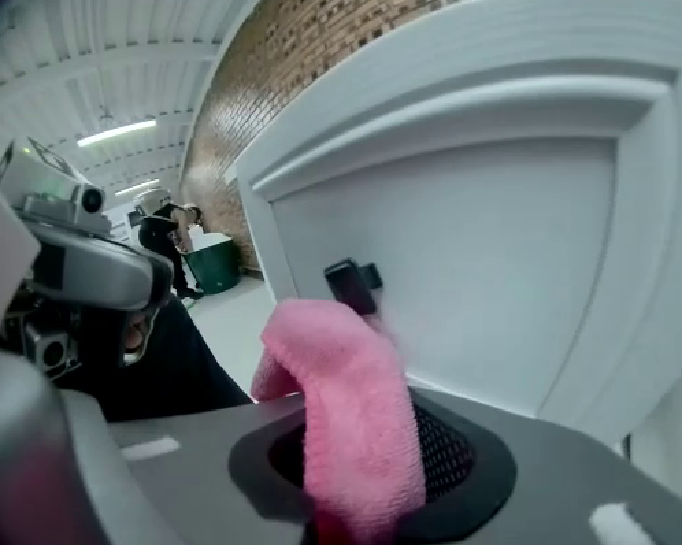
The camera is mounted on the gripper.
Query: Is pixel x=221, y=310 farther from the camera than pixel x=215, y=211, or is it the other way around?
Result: Probably pixel x=215, y=211.
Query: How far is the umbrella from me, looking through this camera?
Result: I don't see any umbrella in this image.
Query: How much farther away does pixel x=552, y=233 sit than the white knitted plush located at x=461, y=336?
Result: I'd need a view that shows the white knitted plush, and this one doesn't.
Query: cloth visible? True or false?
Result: True.
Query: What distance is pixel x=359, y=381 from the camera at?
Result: 7.3 cm.
